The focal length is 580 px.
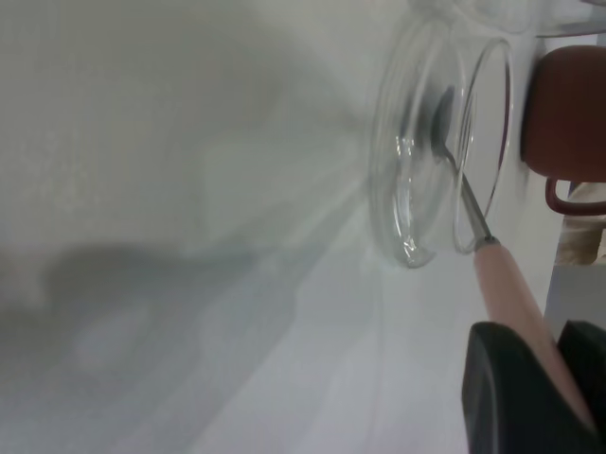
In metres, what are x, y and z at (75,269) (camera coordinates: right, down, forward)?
(-0.037, 0.006, 0.091)

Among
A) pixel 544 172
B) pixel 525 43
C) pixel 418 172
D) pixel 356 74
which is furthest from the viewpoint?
pixel 544 172

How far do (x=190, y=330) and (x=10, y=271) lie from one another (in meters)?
0.044

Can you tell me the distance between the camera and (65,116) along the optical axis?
0.085m

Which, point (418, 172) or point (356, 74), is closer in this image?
point (356, 74)

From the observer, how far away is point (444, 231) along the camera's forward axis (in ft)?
0.901

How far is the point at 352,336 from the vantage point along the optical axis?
19.8 cm

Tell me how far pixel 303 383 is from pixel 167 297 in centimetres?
7.2

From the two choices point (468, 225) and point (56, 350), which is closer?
point (56, 350)

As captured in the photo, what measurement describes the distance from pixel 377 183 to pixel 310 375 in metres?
0.066

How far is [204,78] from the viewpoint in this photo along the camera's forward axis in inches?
4.32

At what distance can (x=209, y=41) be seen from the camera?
0.109 m

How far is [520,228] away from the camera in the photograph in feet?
1.514

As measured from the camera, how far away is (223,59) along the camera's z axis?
0.373ft

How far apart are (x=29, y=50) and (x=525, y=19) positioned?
323mm

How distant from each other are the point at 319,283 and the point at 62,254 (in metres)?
0.090

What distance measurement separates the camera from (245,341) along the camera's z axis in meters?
0.139

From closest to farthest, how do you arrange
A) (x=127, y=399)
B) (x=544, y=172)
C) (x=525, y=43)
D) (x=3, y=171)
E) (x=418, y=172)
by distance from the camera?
(x=3, y=171) → (x=127, y=399) → (x=418, y=172) → (x=525, y=43) → (x=544, y=172)

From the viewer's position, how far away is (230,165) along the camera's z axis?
0.122 m

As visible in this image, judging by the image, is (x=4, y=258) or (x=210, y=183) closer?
(x=4, y=258)

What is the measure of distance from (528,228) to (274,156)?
1.377 feet

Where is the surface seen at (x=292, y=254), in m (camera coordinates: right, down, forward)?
(-0.005, 0.006, 0.151)

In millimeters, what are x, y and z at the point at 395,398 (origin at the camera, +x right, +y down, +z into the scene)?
(38, 73, 255)
